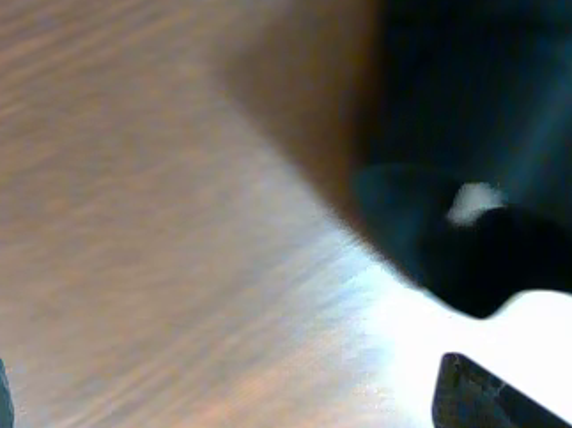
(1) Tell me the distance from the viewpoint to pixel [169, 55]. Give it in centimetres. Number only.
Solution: 24.9
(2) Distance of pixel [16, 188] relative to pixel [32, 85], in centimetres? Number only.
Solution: 4.5
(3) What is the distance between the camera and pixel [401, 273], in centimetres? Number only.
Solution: 32.6
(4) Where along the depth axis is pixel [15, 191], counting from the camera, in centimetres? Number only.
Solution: 23.7
